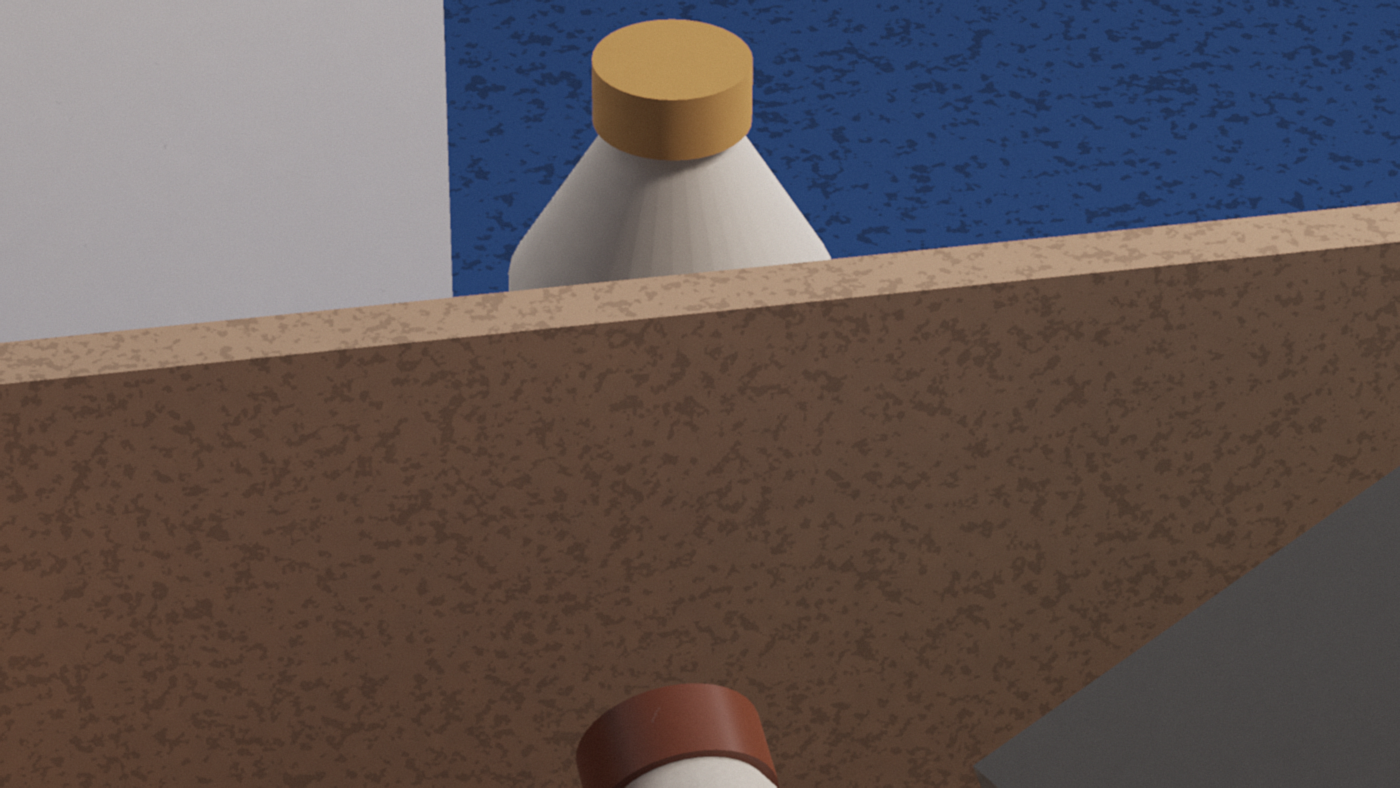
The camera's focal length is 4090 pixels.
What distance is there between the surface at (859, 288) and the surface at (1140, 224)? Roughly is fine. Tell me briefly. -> Estimated: 177 centimeters.
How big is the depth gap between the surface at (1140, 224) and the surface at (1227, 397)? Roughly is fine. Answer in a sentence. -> The gap is 173 centimeters.
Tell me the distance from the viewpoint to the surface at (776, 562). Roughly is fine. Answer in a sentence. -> It's 70 centimeters away.
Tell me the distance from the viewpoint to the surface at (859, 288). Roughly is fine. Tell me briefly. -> Somewhere near 67 centimeters.
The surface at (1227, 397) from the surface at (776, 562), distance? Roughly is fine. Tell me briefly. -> Close to 8 centimeters.
